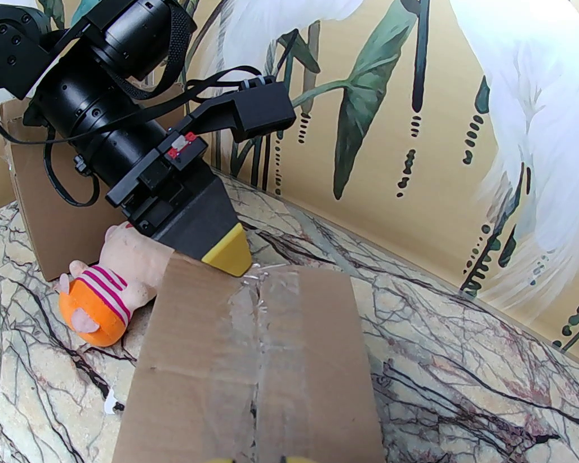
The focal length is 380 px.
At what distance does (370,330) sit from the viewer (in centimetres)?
45.2

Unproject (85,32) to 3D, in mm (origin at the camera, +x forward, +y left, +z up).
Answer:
(196, 132, 135)

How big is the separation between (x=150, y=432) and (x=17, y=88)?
216 millimetres

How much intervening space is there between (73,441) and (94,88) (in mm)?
312

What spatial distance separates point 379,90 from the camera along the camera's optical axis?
519 mm

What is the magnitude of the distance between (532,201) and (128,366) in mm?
552

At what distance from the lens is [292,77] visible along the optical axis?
59.4 centimetres

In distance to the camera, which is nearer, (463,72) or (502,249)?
(463,72)

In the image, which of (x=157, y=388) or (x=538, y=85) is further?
(x=538, y=85)

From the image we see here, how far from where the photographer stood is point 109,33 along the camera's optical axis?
0.666ft

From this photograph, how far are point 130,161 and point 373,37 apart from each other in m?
0.419

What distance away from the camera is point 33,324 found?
37.3 cm

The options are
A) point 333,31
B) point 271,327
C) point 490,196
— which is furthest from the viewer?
point 333,31

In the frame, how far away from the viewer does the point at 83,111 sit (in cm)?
21.1

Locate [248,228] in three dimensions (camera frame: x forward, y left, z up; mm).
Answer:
(595, 64, 4)

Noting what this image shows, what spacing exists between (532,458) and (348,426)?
0.331 metres

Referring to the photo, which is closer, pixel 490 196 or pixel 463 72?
pixel 463 72

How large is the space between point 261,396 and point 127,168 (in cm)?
16.0

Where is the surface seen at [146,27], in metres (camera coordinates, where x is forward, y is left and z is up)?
(0.210, 0.091, 0.137)

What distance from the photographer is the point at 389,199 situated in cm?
58.4

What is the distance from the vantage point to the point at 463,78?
43.6 cm

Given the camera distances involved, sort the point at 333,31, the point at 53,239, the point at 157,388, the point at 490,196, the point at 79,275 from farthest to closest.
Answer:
the point at 333,31 > the point at 490,196 > the point at 53,239 > the point at 79,275 > the point at 157,388

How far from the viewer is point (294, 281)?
10.28 inches
